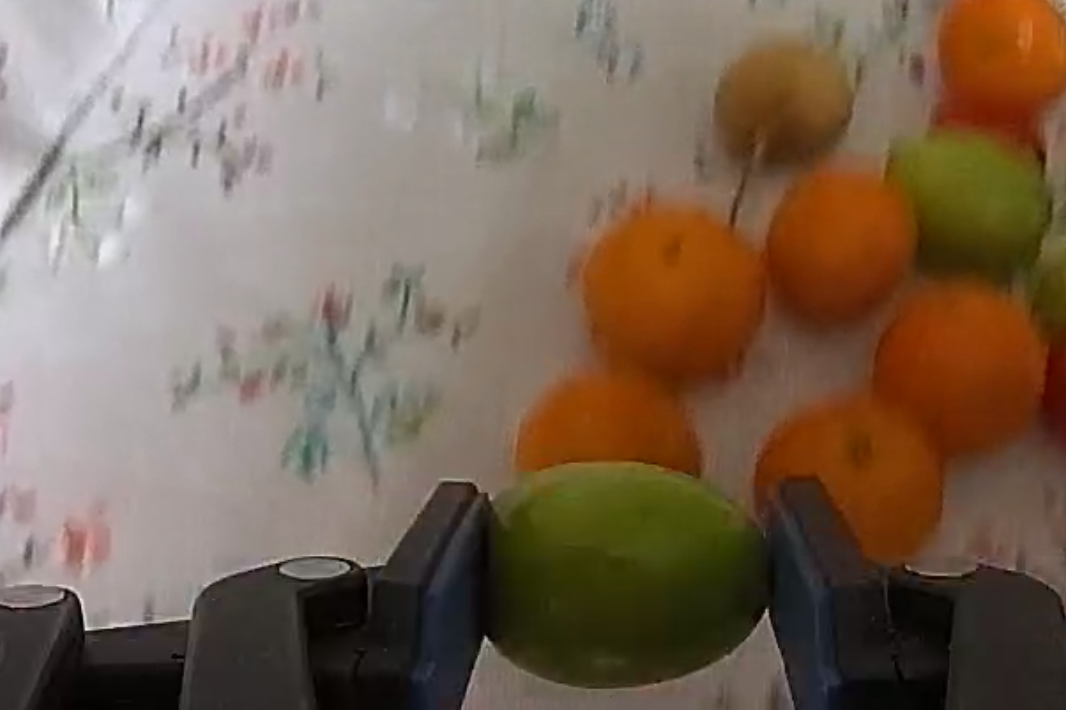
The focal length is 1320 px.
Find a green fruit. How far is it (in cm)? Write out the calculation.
Pixel: (621, 573)
Opposite edges: (628, 465), (628, 686)
Size in pixels = 686 - 465 = 221 px
Physical size ≈ 2.4 cm
Distance = focal length * physical size / size in pixels = 1320 * 2.4 / 221 = 14.3 cm
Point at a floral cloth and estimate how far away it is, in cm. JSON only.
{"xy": [179, 205], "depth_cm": 26.7}
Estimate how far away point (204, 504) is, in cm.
22.1
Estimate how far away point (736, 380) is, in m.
0.247
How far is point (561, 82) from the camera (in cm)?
29.9
